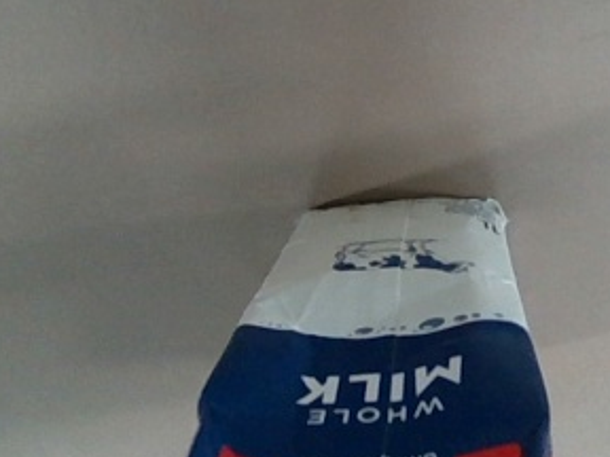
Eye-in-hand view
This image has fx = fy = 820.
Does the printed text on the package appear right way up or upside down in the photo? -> The printed text appears upside down.
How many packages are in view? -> Just one
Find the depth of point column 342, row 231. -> That's 0.273 m.
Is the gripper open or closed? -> Can't tell, no gripper is visible
